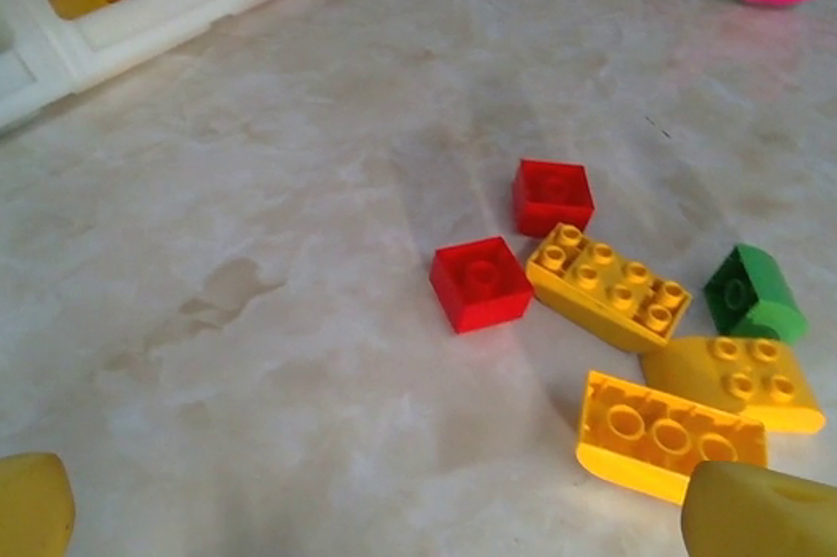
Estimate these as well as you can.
- If this photo were mirrored by mistake, on which side of the red studded plastic brick near <476, 278> would the green brick near <752, 304> appear, right or left?
A. right
B. left
- B. left
- For the green brick near <752, 304> to be kept by the crop, which half of the frame should be trimmed off, left or right?
A. left
B. right
- A. left
